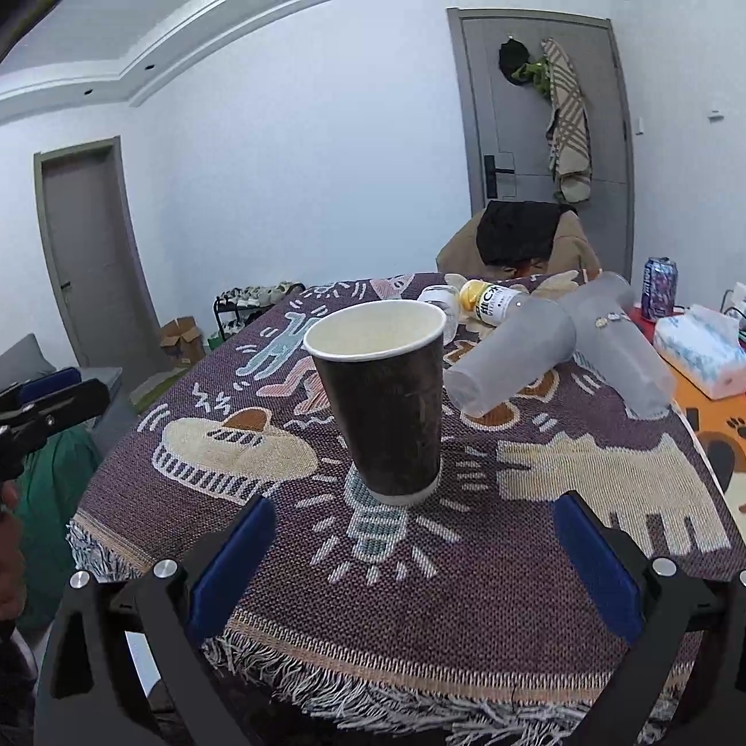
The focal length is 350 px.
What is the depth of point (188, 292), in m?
2.25
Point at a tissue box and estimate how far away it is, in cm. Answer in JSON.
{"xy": [704, 361], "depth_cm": 31.6}
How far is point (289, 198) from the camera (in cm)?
176.6
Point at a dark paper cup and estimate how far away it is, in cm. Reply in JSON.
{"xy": [399, 335], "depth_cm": 23.6}
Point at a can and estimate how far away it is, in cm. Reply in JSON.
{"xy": [660, 275], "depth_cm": 45.9}
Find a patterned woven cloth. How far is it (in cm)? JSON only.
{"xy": [449, 612], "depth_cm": 18.1}
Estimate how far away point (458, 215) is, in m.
1.68
